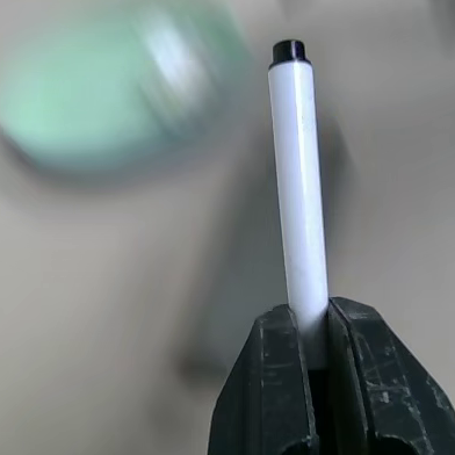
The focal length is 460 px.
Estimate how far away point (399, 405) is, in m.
0.06
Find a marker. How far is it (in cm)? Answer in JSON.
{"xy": [290, 72], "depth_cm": 9.2}
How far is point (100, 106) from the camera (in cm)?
31.3
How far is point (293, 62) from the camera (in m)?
0.09
